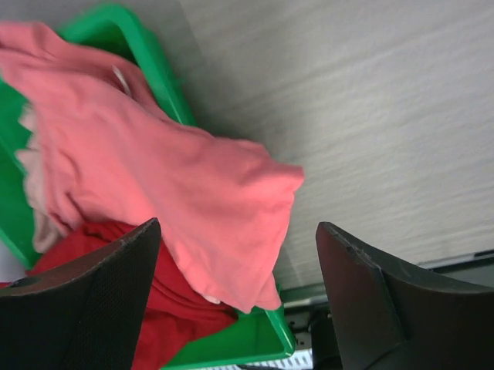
(1) Tool tip moves 20 cm along its heading. Still short of the cloth seen at (x=120, y=162) afterwards?
Solution: no
